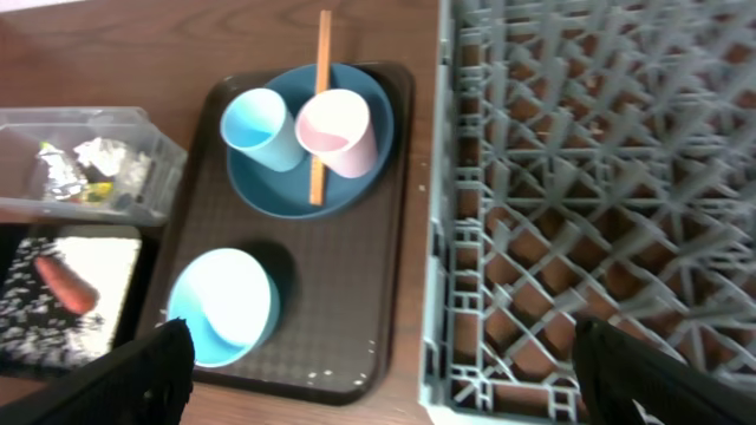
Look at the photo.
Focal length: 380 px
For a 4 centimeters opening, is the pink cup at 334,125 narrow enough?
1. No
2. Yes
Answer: 1
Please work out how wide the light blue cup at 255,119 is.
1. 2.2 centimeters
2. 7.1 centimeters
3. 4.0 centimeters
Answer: 2
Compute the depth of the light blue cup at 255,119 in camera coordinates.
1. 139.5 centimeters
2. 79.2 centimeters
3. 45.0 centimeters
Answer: 3
